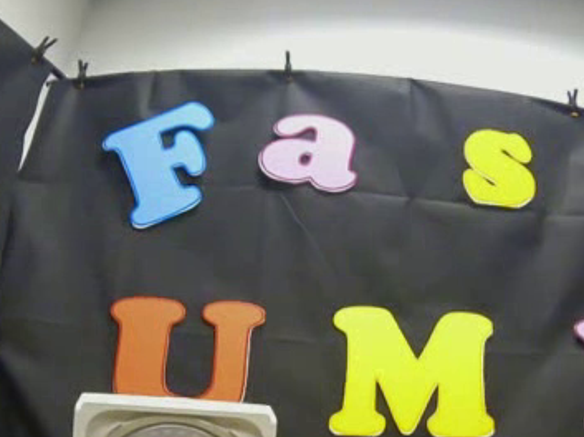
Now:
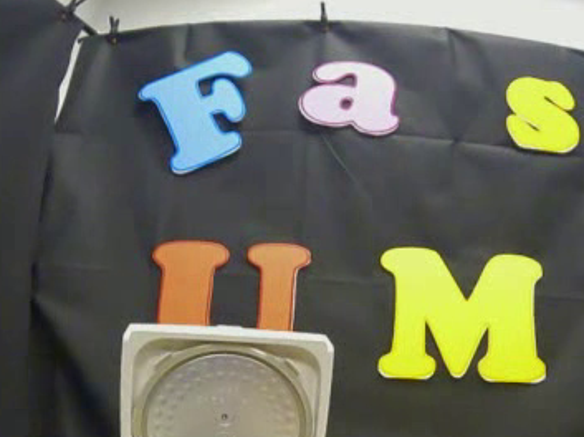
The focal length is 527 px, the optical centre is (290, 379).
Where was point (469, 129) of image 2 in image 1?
[425, 185]
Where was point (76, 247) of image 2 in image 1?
[37, 298]
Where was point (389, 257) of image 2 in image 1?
[342, 316]
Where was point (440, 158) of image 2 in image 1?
[396, 214]
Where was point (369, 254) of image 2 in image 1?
[323, 312]
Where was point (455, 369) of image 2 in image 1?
[405, 427]
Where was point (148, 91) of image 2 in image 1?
[111, 141]
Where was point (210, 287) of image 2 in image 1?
[166, 344]
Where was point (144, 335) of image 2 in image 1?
[95, 405]
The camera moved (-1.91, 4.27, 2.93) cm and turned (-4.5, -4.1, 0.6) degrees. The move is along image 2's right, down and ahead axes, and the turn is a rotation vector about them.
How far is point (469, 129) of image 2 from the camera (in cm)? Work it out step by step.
In image 1: (425, 185)
Lens distortion: too large to triangulate
Estimated depth: about 102.7 cm
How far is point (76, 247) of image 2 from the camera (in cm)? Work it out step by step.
In image 1: (37, 298)
Lens distortion: too large to triangulate
Estimated depth: about 102.6 cm
